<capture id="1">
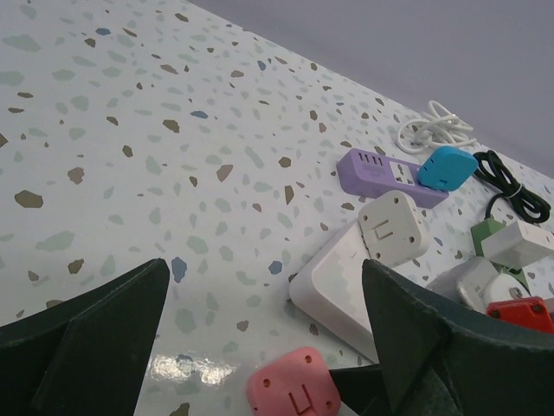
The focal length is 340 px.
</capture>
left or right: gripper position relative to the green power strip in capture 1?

left

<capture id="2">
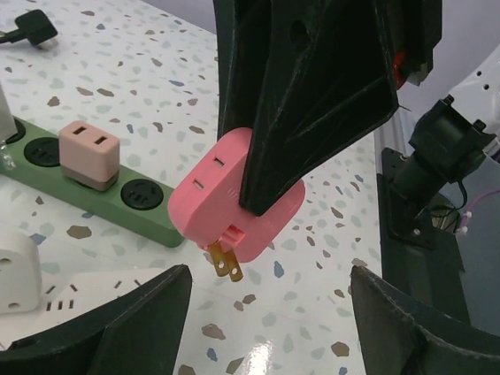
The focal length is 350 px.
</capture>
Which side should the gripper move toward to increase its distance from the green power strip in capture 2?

right

